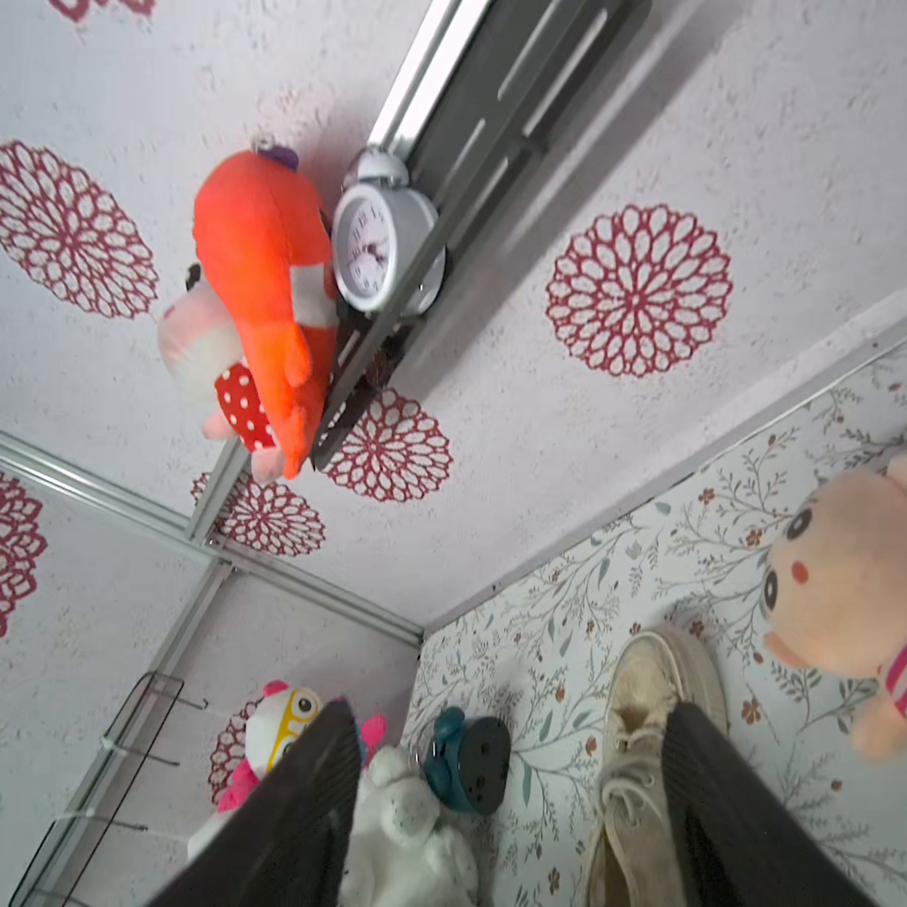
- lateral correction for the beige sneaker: Right.
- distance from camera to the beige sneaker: 16 inches.
